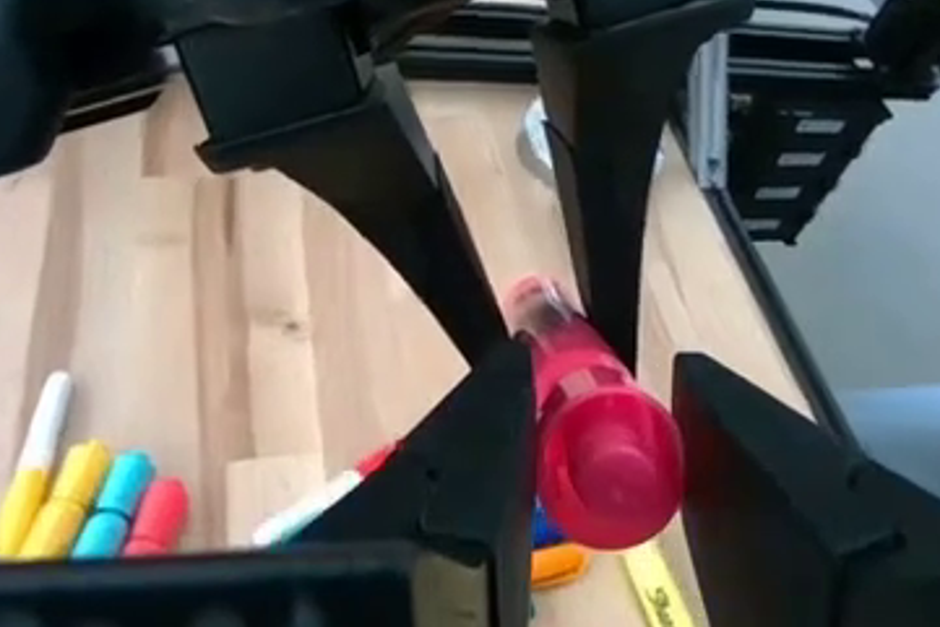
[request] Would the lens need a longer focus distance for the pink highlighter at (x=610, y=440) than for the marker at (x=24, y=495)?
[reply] no
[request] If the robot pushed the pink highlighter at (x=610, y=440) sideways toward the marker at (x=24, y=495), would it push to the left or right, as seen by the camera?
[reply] left
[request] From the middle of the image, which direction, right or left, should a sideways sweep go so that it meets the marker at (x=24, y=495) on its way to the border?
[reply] left
